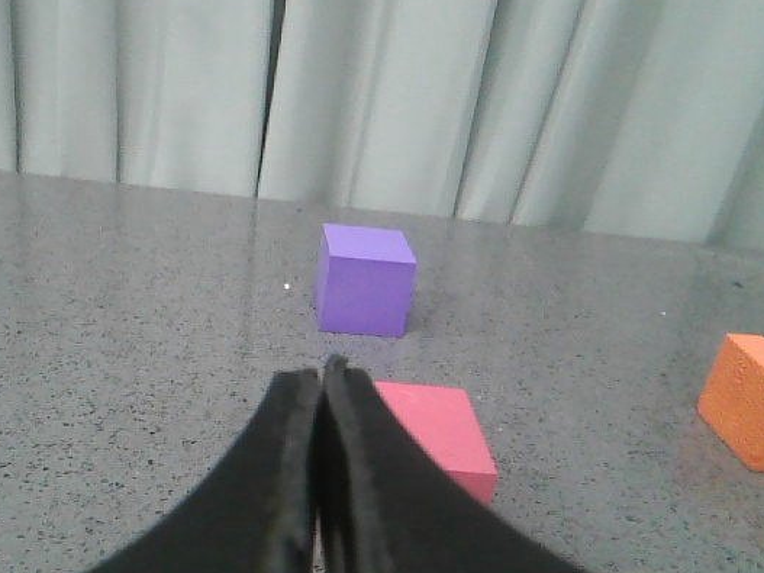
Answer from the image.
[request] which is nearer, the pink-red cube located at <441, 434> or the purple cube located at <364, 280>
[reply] pink-red cube
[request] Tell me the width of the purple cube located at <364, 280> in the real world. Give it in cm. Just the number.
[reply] 6.7
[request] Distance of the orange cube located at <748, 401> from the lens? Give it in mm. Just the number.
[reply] 428
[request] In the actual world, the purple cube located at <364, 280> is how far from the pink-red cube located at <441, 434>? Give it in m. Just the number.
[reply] 0.186
